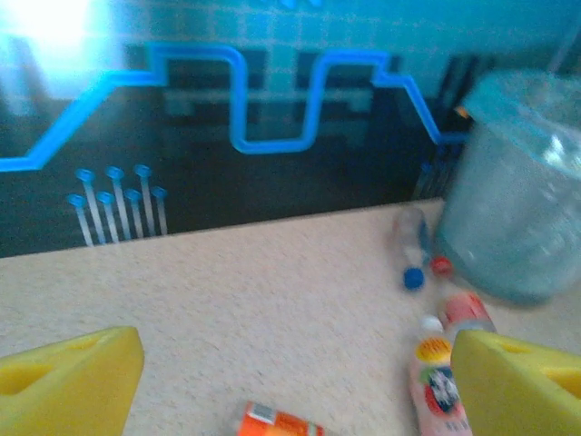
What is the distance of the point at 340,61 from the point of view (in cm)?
50.4

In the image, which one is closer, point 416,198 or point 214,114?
point 214,114

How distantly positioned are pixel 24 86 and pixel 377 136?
19.56 inches

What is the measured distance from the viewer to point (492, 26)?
1.811ft

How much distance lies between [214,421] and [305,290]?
0.21 m

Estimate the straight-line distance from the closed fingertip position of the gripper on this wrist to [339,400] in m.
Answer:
0.36

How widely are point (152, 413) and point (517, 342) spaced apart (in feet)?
1.29

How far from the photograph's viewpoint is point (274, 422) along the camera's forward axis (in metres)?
0.32

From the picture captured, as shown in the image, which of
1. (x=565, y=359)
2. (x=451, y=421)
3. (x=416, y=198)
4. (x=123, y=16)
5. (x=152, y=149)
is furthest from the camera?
(x=416, y=198)

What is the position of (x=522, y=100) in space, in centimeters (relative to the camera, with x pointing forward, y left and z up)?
(54.6, -36.2, 18.3)

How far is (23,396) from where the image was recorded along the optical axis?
0.194ft

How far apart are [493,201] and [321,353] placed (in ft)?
1.01

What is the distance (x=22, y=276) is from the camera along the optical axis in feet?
1.58

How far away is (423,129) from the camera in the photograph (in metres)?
0.64

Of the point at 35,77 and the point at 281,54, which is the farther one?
the point at 281,54

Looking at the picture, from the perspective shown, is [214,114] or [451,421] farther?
[214,114]

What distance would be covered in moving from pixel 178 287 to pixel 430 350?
1.112 ft

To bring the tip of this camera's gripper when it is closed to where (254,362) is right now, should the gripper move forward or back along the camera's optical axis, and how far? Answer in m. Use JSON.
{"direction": "forward", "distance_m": 0.333}

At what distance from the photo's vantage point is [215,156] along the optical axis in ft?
1.73

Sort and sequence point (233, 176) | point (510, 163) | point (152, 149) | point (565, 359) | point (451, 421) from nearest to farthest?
1. point (565, 359)
2. point (451, 421)
3. point (510, 163)
4. point (152, 149)
5. point (233, 176)

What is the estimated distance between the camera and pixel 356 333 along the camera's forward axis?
1.562 feet

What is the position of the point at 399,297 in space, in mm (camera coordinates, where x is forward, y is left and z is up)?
(537, -167, -122)

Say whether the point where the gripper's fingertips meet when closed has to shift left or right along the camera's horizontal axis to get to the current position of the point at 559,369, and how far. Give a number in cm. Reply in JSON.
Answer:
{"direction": "right", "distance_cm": 5.1}

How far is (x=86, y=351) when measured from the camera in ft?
0.25

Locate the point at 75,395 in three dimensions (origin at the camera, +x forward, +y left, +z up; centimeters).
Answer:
(6.7, 4.1, -3.4)

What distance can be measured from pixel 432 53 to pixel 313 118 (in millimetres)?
212

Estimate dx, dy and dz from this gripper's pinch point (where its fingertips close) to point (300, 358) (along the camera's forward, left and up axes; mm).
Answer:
(346, -12, -141)
